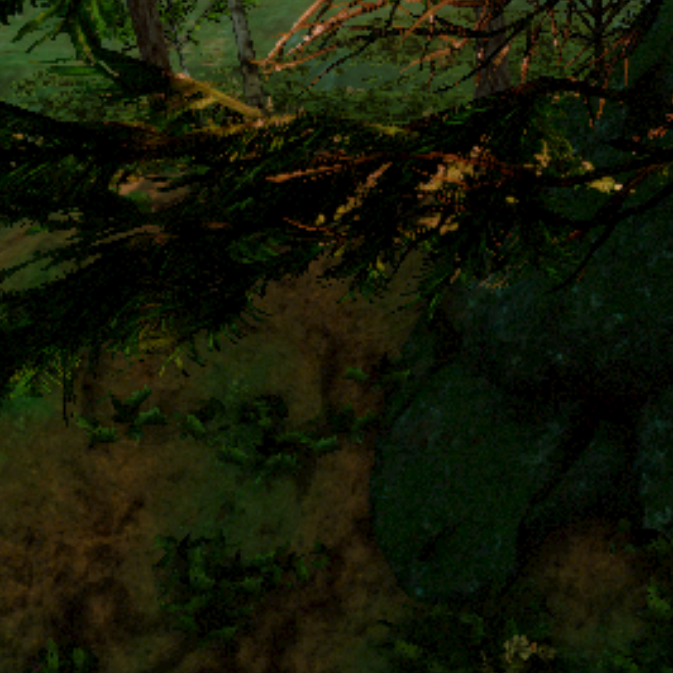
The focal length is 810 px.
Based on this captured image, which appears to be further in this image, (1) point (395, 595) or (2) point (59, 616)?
(2) point (59, 616)

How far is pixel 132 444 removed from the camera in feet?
27.7

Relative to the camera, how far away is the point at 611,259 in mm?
6902

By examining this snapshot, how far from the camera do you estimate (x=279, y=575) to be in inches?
287

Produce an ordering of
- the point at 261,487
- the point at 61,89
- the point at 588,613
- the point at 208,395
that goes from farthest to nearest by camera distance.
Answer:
the point at 61,89
the point at 208,395
the point at 261,487
the point at 588,613

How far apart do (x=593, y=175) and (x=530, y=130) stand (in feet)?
1.50

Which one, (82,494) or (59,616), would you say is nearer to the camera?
(59,616)

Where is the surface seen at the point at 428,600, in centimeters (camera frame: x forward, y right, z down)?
(664, 80, 229)

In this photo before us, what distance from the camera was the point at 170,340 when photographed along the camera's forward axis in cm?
253

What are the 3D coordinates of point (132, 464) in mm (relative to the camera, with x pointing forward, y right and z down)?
(8372, -2011, 1352)

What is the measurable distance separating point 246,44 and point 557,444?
942 centimetres

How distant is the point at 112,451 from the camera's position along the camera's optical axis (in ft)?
27.6

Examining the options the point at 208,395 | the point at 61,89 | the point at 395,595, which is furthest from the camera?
the point at 61,89

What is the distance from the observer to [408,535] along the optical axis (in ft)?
23.3

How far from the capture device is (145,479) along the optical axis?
831 cm

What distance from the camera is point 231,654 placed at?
6.91 m

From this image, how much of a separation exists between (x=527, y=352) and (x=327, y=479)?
7.68 feet

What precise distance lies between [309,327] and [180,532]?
8.28 ft

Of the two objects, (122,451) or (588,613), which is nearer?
(588,613)

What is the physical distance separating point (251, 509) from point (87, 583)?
1691mm

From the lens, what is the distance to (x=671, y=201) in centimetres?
683

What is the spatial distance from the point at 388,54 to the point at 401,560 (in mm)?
27572

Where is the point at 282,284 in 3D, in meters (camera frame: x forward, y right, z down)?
(9.20, -0.54, -0.48)
